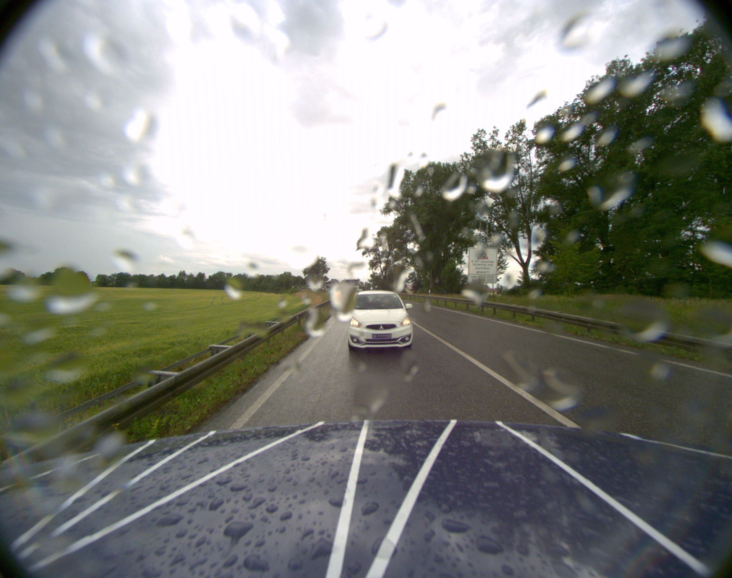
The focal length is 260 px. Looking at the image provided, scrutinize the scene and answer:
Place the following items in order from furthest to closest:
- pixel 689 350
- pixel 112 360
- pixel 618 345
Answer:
pixel 112 360, pixel 618 345, pixel 689 350

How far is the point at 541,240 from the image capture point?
52.3 meters

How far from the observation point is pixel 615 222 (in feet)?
109

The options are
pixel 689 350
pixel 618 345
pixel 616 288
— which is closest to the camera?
pixel 689 350

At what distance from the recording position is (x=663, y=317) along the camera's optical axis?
12749 mm

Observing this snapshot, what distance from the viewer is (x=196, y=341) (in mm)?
11842

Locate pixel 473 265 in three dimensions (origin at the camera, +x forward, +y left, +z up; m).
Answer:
(17.99, -7.44, 1.85)

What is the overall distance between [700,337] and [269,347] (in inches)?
536

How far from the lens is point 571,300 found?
18.0 m

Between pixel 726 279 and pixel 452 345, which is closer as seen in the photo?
pixel 452 345

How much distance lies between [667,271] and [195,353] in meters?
38.5

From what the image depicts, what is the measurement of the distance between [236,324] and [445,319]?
13290mm

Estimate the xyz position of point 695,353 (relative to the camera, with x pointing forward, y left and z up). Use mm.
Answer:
(5134, -6564, -1237)

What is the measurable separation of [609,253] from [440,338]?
36.6 m

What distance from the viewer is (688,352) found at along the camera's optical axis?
5118 mm

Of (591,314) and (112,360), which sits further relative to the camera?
(591,314)

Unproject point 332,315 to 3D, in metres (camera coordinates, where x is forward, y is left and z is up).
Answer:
(15.81, 2.16, -1.49)

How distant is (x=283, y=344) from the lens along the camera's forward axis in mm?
7447

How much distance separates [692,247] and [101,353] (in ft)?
137

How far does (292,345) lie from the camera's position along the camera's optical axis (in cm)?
737

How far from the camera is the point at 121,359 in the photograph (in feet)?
28.9

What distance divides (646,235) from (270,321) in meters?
36.5

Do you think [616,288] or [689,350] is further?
[616,288]
